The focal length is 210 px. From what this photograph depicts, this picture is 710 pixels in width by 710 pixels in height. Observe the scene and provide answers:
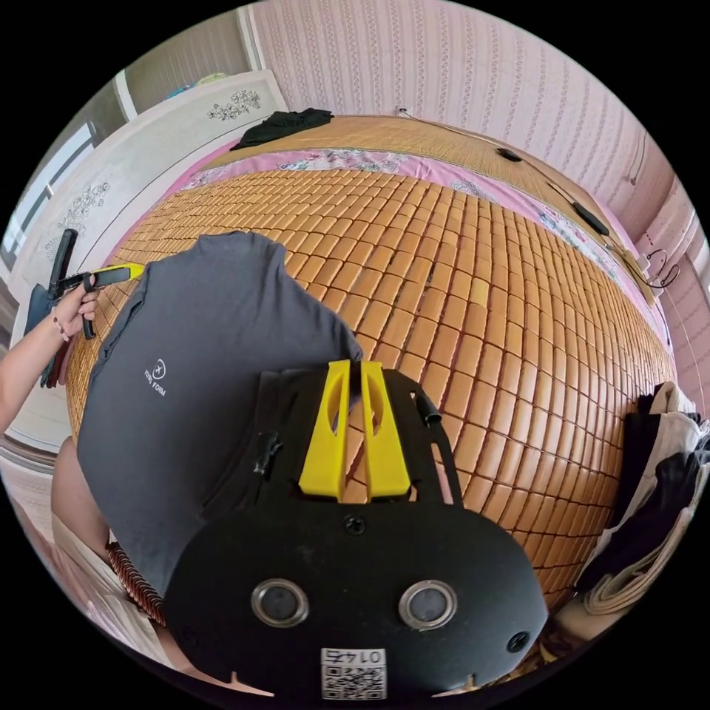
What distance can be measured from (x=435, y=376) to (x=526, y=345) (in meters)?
0.12

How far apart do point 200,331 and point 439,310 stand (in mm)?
284

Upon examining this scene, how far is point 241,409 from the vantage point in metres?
0.18

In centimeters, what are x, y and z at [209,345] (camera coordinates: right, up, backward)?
(-16.9, 2.1, -21.1)

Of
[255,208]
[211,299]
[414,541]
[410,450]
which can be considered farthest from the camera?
[255,208]

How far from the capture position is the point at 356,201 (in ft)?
0.92

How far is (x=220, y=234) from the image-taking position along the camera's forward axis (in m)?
0.28

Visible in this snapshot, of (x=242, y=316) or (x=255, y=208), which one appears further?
(x=255, y=208)

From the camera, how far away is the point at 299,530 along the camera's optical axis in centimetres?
4.2

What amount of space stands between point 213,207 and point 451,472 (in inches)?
24.32

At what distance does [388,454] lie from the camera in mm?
67

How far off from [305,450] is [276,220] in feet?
1.18

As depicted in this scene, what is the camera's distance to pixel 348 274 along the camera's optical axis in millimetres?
226

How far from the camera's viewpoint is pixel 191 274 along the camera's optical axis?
0.830 ft

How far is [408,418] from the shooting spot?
80mm

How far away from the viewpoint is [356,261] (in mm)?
231

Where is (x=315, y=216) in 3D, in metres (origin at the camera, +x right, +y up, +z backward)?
(-0.058, 0.228, -0.273)

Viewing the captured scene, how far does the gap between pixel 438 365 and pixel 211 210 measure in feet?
1.87

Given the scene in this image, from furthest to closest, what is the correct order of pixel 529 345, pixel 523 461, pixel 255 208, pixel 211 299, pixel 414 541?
pixel 255 208
pixel 211 299
pixel 529 345
pixel 523 461
pixel 414 541

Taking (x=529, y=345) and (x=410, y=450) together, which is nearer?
(x=410, y=450)

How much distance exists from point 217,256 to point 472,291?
0.36m

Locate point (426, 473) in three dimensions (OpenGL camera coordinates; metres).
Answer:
(0.024, -0.036, -0.060)

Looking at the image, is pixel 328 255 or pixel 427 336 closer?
pixel 427 336
